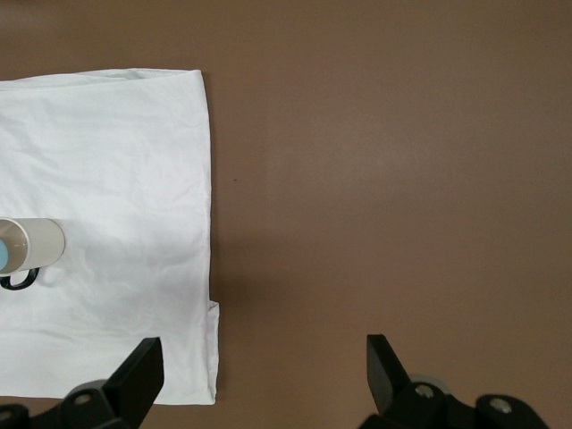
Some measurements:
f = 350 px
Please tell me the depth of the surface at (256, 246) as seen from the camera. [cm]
Its depth is about 61.9 cm.
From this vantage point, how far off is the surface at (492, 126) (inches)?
Its depth is about 22.8 in.
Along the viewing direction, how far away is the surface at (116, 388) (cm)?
Somewhere near 11.3 cm.
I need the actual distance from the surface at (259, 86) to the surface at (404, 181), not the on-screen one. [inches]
roughly 11.8 in
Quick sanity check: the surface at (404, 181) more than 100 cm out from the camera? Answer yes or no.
no
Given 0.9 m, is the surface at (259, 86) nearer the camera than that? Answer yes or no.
yes
